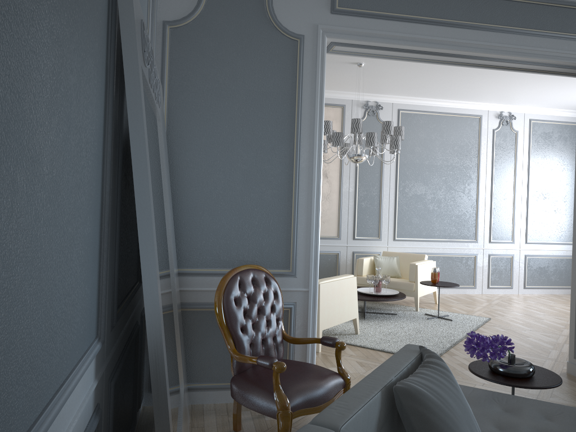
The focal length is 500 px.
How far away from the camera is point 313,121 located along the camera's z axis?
9.81ft

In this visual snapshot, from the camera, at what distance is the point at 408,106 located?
6.99m

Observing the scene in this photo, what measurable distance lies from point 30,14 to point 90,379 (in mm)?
915

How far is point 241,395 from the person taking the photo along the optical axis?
2.37 meters

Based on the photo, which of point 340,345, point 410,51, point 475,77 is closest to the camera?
point 340,345

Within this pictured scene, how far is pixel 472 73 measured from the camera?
5669 mm

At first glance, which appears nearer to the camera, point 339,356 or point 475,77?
point 339,356

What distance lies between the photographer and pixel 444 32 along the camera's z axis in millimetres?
3148

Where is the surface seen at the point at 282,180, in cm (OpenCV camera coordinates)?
(-3, -16, 296)

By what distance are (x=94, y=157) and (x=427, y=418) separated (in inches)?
43.0

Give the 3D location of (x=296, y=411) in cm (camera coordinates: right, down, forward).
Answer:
(4, 92, 224)

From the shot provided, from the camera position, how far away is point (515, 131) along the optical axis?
7288mm

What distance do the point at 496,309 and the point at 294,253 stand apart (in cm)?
414

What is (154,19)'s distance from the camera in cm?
269

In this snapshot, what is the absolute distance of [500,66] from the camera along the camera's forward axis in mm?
3468

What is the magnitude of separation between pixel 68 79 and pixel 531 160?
7.56 metres

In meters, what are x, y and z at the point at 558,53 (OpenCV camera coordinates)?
(1.79, -1.02, 3.30)

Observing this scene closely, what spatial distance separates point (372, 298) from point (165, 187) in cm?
323

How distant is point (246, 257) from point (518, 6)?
94.0 inches

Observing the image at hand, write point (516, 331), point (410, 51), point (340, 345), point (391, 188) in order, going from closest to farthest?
point (340, 345)
point (410, 51)
point (516, 331)
point (391, 188)

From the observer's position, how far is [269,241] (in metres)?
2.94

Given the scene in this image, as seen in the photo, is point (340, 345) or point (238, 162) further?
point (238, 162)

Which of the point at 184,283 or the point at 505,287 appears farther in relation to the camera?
the point at 505,287
